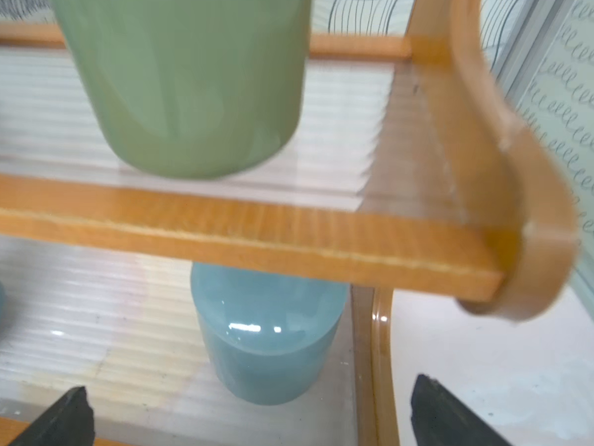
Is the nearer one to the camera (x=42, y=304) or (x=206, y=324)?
(x=206, y=324)

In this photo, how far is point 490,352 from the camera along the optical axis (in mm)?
250

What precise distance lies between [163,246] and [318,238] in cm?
4.4

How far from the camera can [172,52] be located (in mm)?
74

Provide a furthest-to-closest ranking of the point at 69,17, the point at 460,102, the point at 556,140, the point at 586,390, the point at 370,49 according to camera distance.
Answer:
the point at 556,140 > the point at 586,390 > the point at 370,49 > the point at 460,102 > the point at 69,17

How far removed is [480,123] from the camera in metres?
0.105

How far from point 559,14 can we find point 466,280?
444mm

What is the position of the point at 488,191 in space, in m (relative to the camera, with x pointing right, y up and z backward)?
(0.050, 0.008, -0.097)

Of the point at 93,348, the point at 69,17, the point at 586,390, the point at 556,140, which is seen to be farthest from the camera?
the point at 556,140

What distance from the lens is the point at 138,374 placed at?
208 mm

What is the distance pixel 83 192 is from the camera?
0.095 meters

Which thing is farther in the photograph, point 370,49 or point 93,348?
point 93,348

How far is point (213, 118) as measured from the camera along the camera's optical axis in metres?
0.088

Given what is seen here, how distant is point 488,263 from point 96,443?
197mm

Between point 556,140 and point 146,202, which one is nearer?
point 146,202

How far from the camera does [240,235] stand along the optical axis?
89mm

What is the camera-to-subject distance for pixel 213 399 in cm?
20.4

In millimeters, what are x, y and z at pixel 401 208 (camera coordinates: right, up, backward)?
(31, 4, -106)

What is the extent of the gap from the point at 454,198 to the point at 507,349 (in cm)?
19.0

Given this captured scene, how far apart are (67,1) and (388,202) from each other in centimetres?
10.1

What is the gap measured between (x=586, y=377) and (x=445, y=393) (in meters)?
0.222

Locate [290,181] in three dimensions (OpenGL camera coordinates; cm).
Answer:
(-0.3, 1.3, -11.1)

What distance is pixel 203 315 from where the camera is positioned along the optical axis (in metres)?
0.147
